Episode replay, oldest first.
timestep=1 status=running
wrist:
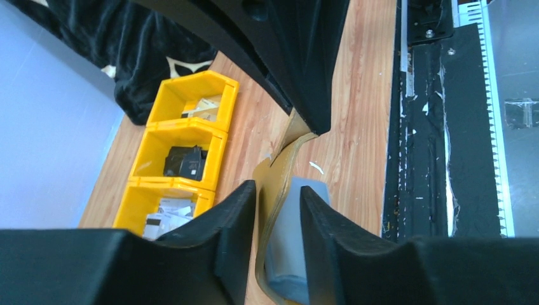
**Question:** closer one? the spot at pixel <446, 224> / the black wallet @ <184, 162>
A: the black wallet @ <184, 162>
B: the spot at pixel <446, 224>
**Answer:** B

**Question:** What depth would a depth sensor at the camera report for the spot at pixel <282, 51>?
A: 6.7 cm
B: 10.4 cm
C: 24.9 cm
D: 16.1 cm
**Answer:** B

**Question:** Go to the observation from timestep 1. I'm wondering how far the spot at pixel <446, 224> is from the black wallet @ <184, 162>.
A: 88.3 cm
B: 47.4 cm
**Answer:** B

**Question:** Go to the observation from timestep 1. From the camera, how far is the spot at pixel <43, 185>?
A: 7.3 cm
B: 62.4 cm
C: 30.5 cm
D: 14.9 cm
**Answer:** B

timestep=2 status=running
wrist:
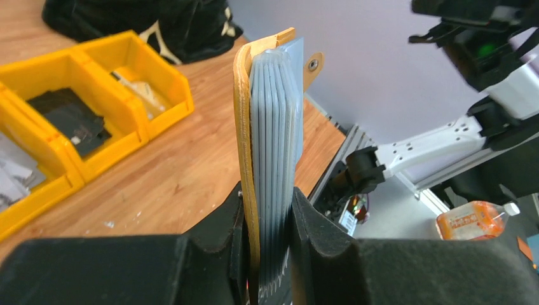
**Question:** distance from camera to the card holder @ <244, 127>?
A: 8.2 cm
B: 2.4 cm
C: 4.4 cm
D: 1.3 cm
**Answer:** A

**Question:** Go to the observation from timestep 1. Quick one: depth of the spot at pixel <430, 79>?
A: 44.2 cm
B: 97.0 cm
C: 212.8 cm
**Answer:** A

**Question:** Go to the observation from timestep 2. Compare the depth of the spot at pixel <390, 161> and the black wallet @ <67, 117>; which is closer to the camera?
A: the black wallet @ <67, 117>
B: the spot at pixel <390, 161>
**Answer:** A

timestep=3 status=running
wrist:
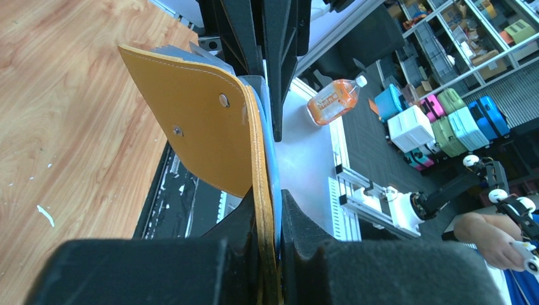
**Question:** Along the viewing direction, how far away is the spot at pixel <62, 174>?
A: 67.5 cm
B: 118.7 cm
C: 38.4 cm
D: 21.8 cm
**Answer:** C

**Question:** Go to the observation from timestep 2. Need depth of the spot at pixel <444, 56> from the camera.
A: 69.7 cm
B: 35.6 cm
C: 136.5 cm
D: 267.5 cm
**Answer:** A

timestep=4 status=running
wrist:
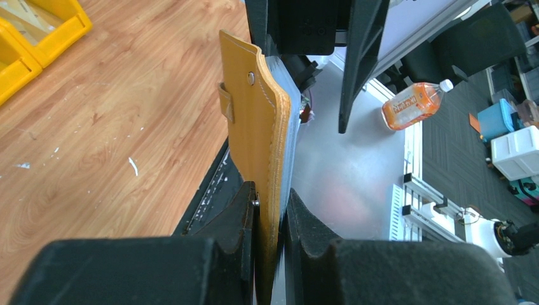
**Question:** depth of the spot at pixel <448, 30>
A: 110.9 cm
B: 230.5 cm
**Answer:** B

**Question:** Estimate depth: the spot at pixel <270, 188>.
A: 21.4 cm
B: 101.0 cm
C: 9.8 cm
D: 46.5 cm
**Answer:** C

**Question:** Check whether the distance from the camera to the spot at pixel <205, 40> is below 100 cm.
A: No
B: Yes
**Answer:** B

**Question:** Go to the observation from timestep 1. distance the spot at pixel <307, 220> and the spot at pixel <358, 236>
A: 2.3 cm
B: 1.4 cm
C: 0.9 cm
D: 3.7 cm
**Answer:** D

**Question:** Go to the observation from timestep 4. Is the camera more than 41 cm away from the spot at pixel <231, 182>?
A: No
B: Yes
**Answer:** B

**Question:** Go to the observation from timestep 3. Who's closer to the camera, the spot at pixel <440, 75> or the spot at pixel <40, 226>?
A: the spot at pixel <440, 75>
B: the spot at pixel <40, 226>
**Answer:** B

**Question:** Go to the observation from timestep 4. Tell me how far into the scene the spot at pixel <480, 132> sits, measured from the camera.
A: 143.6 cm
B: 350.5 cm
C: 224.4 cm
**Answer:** B

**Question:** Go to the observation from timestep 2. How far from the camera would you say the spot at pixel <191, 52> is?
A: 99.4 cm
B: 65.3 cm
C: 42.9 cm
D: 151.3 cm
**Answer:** B

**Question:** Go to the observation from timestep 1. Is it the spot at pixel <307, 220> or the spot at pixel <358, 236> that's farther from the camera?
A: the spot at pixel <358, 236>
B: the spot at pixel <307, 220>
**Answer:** B

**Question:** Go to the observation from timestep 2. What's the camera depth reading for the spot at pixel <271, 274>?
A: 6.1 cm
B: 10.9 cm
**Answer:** B

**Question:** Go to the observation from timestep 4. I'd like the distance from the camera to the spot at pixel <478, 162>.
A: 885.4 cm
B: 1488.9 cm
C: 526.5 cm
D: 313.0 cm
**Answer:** D

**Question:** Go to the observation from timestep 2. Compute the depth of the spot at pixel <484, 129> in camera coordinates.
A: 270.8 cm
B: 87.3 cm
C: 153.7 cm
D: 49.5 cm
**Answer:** D

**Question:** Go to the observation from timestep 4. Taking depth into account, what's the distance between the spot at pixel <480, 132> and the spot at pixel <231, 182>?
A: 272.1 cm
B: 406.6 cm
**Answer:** B

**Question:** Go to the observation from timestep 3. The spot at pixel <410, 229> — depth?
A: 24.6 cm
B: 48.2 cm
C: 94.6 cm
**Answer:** C

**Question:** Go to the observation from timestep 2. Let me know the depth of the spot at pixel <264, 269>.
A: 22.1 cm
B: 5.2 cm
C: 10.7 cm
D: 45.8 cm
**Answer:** C

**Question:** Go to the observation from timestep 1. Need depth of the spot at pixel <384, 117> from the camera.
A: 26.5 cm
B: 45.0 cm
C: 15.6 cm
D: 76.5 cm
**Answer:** B

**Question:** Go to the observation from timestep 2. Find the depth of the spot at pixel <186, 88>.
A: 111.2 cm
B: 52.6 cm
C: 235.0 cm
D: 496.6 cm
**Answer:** B

